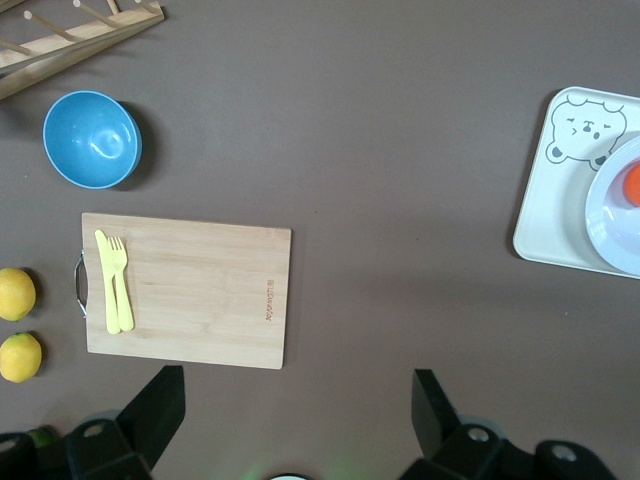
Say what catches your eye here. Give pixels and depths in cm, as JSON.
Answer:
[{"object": "plate", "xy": [617, 228], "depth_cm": 60.7}]

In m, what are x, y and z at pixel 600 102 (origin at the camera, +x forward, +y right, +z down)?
(0.573, 0.414, -0.212)

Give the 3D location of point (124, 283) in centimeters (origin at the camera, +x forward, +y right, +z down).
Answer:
(62.2, -32.1, 6.3)

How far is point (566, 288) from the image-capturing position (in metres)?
0.63

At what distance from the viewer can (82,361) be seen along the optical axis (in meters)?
0.66

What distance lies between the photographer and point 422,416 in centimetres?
13.5

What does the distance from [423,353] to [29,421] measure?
27.84 inches

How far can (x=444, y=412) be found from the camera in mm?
119

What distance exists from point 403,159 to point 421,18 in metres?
0.20

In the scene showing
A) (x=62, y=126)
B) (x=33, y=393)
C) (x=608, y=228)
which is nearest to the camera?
(x=62, y=126)

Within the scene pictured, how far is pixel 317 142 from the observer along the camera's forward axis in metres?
0.59

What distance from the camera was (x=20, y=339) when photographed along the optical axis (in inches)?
24.82

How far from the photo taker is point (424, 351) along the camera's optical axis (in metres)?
0.66

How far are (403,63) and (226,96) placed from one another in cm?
26.8

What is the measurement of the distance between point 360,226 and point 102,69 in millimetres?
455

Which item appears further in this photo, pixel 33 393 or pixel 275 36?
pixel 33 393

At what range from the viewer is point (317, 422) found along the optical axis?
68.2 cm

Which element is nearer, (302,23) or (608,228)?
(302,23)
